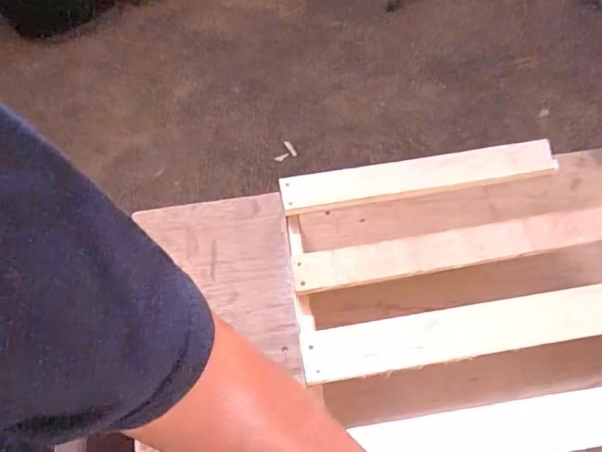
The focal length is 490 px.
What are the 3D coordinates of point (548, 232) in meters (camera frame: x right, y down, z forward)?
(0.259, 0.007, 0.509)

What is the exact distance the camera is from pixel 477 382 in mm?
548

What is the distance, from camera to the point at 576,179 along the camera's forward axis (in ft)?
2.142

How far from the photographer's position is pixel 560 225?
20.11 inches

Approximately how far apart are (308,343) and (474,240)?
0.668 feet

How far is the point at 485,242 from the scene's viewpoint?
1.666 feet

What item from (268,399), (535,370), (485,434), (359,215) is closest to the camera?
(268,399)

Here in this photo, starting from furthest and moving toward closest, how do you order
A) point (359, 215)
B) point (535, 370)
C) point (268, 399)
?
point (359, 215), point (535, 370), point (268, 399)

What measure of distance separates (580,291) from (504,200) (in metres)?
0.165

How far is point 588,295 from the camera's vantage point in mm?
492

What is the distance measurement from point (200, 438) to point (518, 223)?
15.10 inches

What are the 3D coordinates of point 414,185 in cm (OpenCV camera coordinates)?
(12.5, -4.5, 53.7)

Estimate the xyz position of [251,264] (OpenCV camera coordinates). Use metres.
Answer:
(-0.061, 0.048, 0.603)

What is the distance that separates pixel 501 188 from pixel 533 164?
9.0 centimetres

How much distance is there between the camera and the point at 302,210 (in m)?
0.537

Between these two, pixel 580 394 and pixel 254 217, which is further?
pixel 254 217

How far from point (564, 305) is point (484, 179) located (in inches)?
6.03

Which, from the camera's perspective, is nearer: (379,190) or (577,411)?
(577,411)

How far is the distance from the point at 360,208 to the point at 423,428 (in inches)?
10.73

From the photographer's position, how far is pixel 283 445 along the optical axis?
31.1cm

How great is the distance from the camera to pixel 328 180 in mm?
541

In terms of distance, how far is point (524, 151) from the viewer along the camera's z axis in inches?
21.26

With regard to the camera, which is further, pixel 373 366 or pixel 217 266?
pixel 217 266
